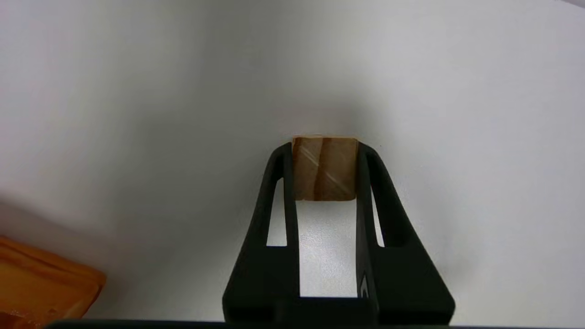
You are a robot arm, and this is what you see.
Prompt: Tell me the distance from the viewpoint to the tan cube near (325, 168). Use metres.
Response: 0.126m.

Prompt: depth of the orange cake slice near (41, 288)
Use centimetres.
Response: 10.1cm.

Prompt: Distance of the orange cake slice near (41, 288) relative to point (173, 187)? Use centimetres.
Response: 5.8cm.

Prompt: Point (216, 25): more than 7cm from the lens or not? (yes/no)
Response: Yes.

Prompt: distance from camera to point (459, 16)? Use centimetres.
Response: 15.3cm.

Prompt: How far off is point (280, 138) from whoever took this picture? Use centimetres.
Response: 14.4cm.

